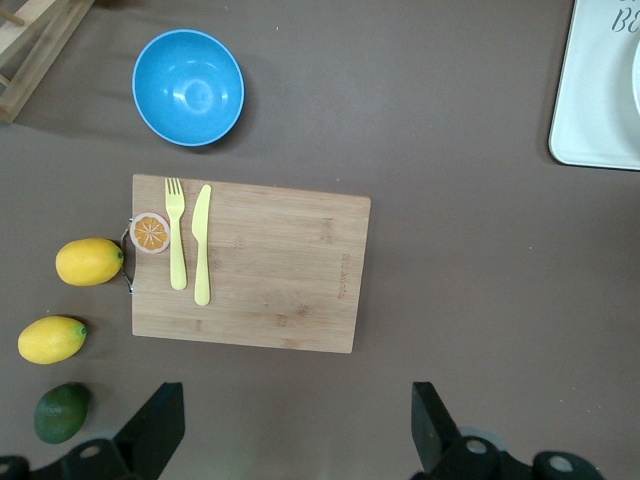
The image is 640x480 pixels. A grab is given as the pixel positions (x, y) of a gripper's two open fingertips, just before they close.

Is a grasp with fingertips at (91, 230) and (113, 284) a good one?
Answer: Yes

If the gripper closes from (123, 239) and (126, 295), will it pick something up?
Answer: No

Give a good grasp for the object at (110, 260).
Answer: [[92, 230], [96, 288]]

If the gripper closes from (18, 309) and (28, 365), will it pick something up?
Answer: No

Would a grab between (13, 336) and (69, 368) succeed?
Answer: No

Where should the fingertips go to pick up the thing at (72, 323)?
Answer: [[49, 309], [63, 362]]

